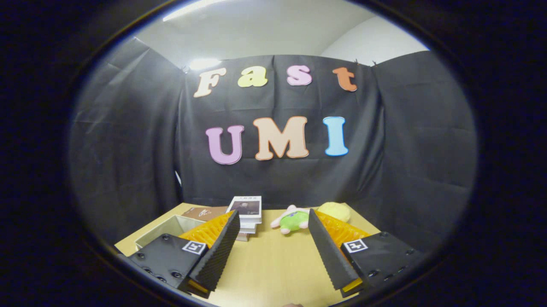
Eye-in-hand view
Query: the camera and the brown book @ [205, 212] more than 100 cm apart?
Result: Nope.
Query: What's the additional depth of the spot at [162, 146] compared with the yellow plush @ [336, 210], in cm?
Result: 23.1
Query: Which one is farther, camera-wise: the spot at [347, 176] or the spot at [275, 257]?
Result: spot at [347, 176]
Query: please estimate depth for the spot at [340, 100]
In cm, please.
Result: 90.9
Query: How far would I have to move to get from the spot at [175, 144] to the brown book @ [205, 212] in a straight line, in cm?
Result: 72.5
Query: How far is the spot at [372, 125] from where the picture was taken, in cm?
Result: 86.0
